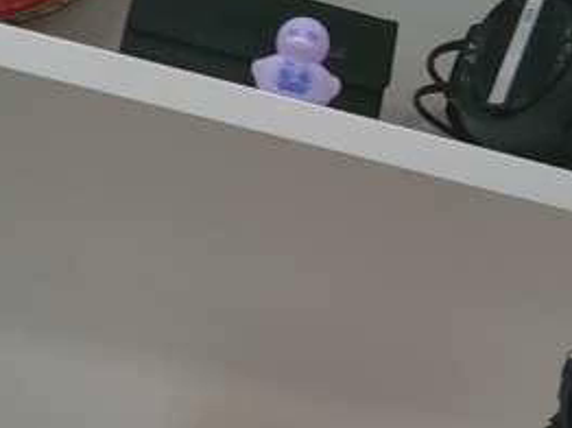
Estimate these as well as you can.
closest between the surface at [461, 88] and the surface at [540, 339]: The surface at [461, 88].
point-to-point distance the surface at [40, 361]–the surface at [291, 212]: 222 mm.
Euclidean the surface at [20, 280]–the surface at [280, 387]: 214 mm.
